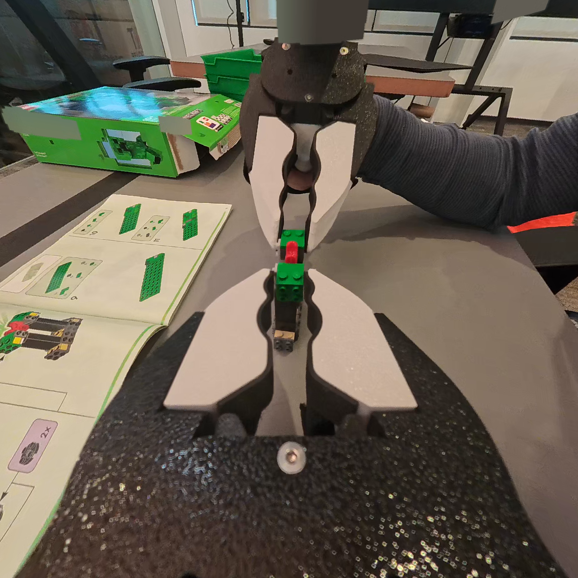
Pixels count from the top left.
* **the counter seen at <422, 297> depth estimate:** 24.2 cm
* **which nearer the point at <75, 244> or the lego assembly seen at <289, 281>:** the lego assembly seen at <289, 281>
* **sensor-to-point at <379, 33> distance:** 284.5 cm
